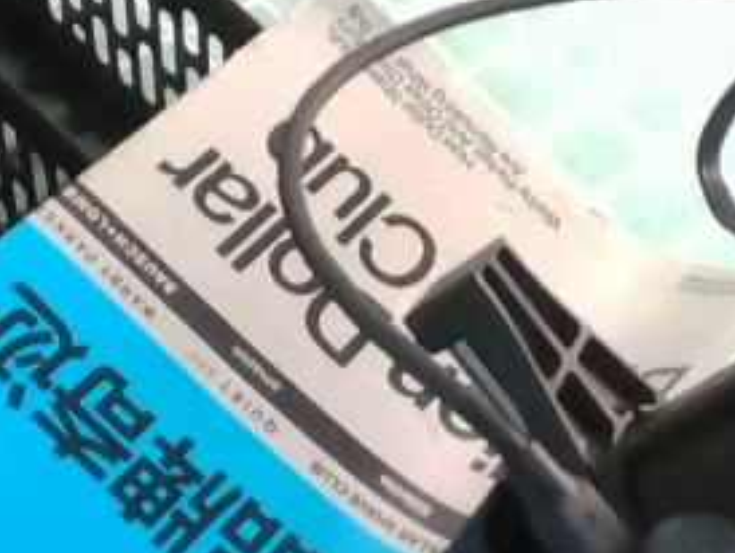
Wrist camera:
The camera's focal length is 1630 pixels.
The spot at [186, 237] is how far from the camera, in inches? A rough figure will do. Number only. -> 17
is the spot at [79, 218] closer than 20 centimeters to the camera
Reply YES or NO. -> NO
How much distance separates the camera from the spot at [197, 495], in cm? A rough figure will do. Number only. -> 40
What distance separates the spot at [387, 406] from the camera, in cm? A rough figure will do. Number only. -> 42
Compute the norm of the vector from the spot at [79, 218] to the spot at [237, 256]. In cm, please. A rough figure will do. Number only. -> 4
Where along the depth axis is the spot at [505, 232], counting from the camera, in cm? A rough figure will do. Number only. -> 46
